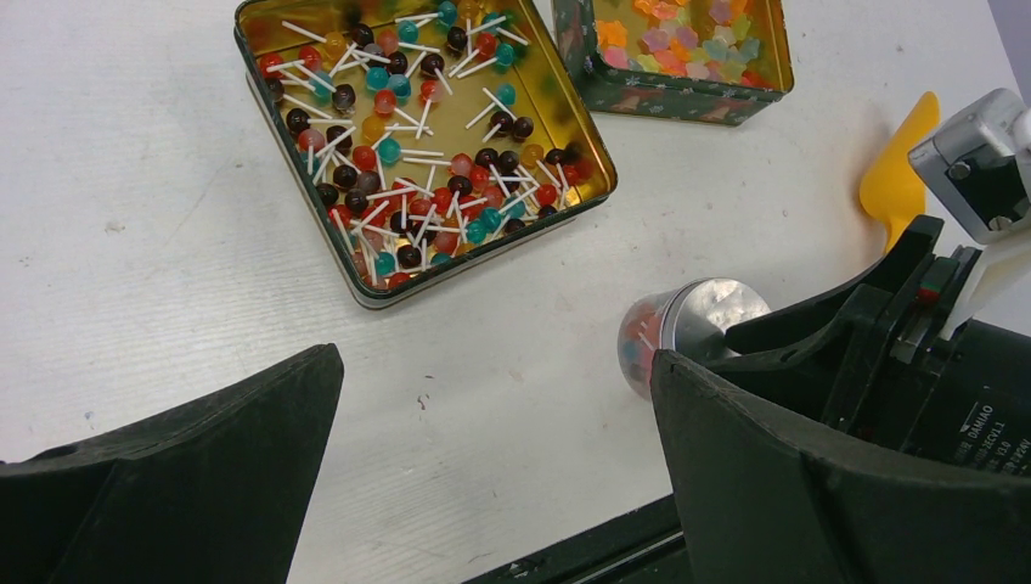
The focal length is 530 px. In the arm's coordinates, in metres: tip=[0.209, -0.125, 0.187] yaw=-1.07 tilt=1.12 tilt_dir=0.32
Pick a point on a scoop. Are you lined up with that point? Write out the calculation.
Scoop: at (893, 201)
Spot straight below the gripper: (401, 381)
Offset right in the image ≈ 0.391 m
Offset up in the image ≈ 0.158 m
Image right, in the arm's axes = (cos(yaw), sin(yaw)) = (cos(-1.07), sin(-1.07)) = (0.480, -0.877)
Image up, in the arm's axes = (-sin(yaw), cos(yaw)) = (0.877, 0.480)
Move = offset right * image right + offset up * image up = 0.391 * (0.480, -0.877) + 0.158 * (0.877, 0.480) = (0.326, -0.267) m
Goal = tip + move = (0.209, -0.125) + (0.326, -0.267) = (0.535, -0.392) m
Distance to move = sqrt(0.326^2 + (-0.267)^2) = 0.421 m
Lined up (within 0.02 m)? 0.421 >= 0.02, so no
